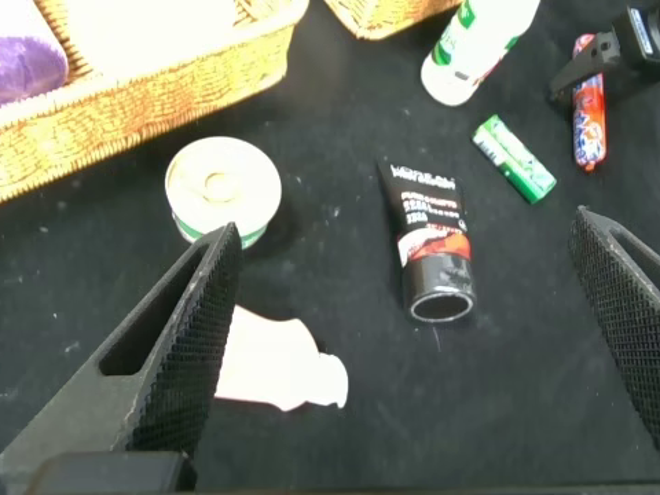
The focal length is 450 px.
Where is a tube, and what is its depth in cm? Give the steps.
Location: (425, 200)
Endpoints: (397, 246), (466, 232)
Apparent span = √((466 − 397)² + (246 − 232)²) = 70 px
Physical span ≈ 4.9 cm
Distance from the camera = focal length × physical span / apparent span = 450 × 4.9 / 70 = 31.5 cm
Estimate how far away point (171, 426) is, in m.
0.08
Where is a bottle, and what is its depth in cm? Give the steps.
Location: (275, 371)
Endpoints: (278, 407), (297, 321)
Apparent span = √((297 − 278)² + (407 − 321)²) = 88 px
Physical span ≈ 4.9 cm
Distance from the camera = focal length × physical span / apparent span = 450 × 4.9 / 88 = 25.1 cm
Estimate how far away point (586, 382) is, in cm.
34.1
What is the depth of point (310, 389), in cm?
25.1
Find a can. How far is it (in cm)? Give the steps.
Location: (223, 190)
Endpoints: (166, 183), (279, 198)
Apparent span = √((279 − 166)² + (198 − 183)²) = 114 px
Physical span ≈ 6.4 cm
Distance from the camera = focal length × physical span / apparent span = 450 × 6.4 / 114 = 25.3 cm
